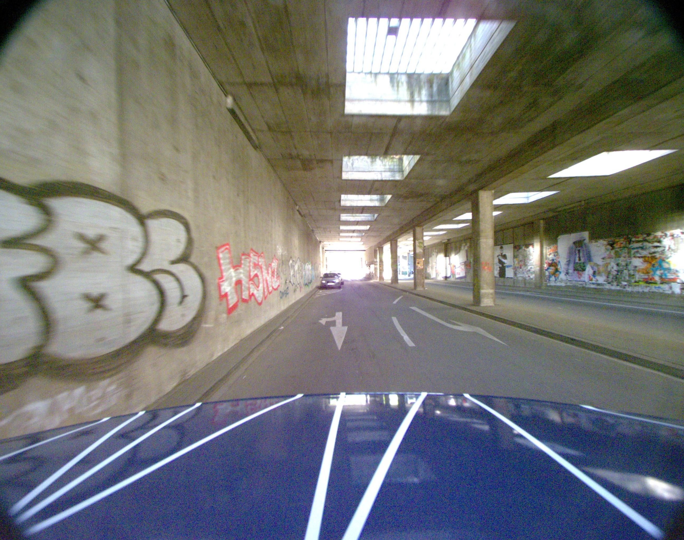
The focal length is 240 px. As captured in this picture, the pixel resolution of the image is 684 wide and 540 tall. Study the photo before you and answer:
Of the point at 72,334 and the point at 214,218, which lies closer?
the point at 72,334

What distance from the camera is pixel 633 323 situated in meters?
6.79

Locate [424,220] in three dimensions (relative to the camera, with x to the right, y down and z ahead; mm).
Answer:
(4663, -3018, 13843)

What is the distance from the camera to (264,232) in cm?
708

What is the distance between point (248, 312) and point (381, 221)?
482 inches

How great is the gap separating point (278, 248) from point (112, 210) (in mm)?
6376

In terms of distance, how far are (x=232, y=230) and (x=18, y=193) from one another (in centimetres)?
327

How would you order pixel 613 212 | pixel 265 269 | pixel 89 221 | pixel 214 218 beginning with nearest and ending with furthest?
1. pixel 89 221
2. pixel 214 218
3. pixel 265 269
4. pixel 613 212

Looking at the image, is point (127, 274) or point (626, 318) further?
point (626, 318)

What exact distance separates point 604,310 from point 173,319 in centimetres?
1321

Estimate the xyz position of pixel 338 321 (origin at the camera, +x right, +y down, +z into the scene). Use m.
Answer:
(-0.16, 1.60, 7.85)

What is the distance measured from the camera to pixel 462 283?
23.9 metres

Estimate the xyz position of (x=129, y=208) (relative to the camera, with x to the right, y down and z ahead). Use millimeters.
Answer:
(-2221, -668, 2501)

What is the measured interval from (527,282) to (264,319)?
1849cm

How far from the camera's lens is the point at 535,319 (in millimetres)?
6793

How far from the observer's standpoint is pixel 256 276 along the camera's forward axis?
6.30 m

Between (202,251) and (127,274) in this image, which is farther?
(202,251)

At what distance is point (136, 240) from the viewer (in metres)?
2.58

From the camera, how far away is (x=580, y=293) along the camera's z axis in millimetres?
13292

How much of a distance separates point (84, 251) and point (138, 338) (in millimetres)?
1032

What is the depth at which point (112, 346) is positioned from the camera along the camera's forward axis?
228 centimetres

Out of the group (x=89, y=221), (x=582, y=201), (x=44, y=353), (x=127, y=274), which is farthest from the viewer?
(x=582, y=201)

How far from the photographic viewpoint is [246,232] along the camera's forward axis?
18.7 ft
